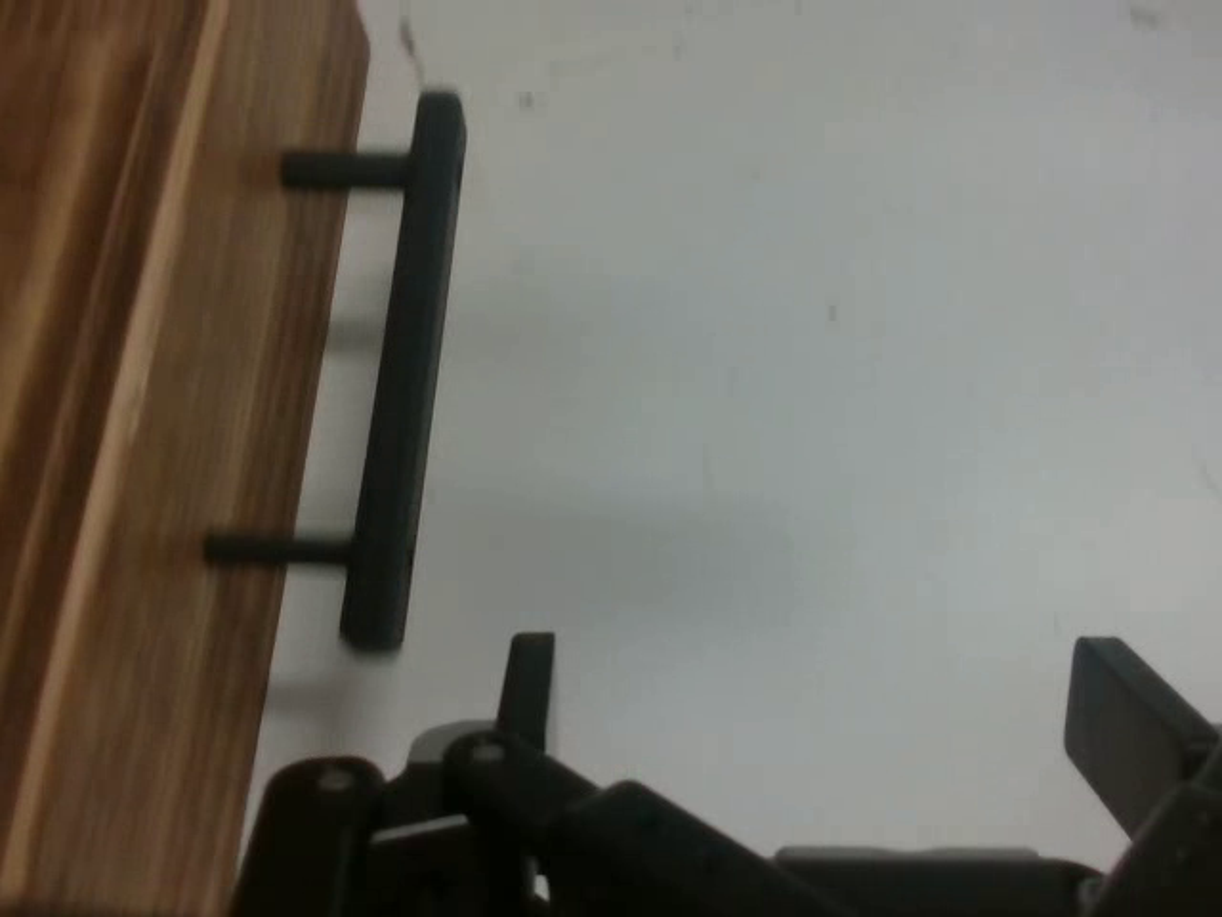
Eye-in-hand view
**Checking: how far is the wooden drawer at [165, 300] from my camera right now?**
291 mm

